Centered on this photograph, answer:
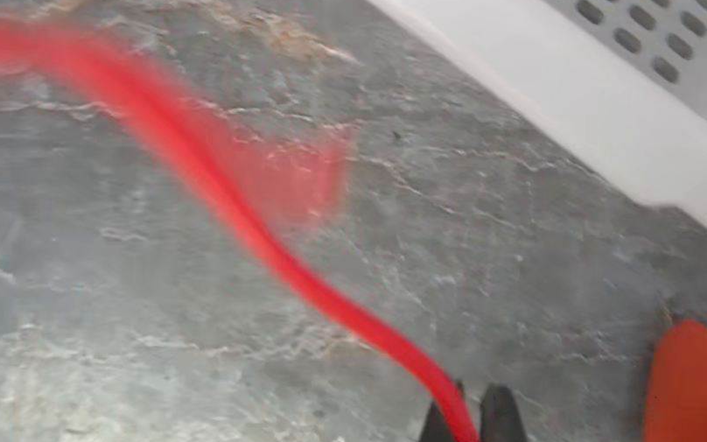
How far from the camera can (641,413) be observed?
7.37 inches

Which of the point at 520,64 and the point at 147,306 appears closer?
the point at 520,64

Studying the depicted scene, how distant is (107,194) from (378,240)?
8.7 cm

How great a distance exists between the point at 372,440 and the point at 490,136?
3.72 inches

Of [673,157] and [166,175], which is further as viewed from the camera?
[166,175]

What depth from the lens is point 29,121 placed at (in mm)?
211

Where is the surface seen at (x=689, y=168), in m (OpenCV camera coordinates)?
(0.053, -0.007, 0.086)

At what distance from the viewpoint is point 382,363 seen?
197mm

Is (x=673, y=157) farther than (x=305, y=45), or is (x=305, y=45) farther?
(x=305, y=45)

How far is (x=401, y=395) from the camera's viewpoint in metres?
0.196

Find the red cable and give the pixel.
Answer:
(162, 101)

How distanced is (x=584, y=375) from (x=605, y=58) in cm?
12.7

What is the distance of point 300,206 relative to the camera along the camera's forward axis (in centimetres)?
20.0

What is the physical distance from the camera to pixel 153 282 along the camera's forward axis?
206mm

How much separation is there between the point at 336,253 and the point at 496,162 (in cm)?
5.9

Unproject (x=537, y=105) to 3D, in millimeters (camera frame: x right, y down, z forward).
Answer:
(29, -17, 89)

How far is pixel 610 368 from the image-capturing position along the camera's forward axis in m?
0.188

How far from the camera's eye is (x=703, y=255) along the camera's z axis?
0.184m
